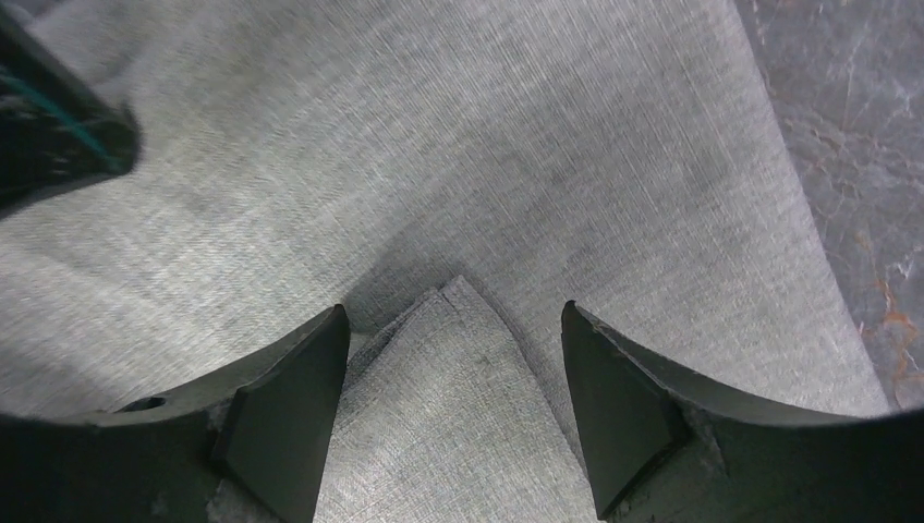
> Is the cloth at [527, 146] less than 24 mm from the gripper's fingertips?
no
